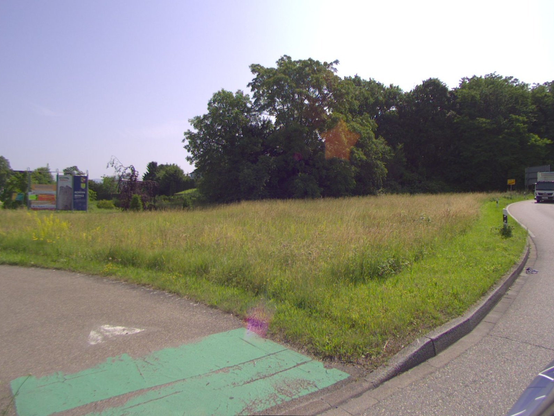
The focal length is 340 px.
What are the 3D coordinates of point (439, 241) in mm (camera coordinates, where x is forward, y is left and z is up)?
(9808, -4612, -915)

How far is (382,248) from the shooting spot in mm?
6895

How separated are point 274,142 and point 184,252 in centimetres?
3584

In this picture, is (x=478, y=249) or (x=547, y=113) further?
(x=547, y=113)

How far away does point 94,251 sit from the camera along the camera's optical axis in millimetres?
8363

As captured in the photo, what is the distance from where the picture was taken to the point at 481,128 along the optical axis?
204 feet

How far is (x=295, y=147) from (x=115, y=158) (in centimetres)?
2081

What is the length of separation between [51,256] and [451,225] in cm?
1153

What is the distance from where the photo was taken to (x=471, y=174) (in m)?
61.5

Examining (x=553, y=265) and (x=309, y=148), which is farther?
(x=309, y=148)

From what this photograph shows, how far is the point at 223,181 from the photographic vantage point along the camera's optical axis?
1735 inches

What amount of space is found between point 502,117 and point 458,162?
10015 mm

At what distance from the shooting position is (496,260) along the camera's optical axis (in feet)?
24.2

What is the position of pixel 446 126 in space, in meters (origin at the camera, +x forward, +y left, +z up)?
(64.25, -31.57, 14.57)

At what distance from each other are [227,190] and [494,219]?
3274 centimetres

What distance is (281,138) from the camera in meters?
41.6

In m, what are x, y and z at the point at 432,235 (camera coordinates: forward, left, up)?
(9.67, -4.36, -0.73)

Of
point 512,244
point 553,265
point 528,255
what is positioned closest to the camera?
point 553,265

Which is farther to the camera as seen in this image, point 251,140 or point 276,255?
point 251,140

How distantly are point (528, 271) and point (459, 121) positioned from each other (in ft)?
222

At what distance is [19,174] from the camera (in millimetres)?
40014

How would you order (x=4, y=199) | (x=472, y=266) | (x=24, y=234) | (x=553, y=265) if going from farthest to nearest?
(x=4, y=199) > (x=24, y=234) > (x=553, y=265) > (x=472, y=266)

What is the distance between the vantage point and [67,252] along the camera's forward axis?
8575 mm
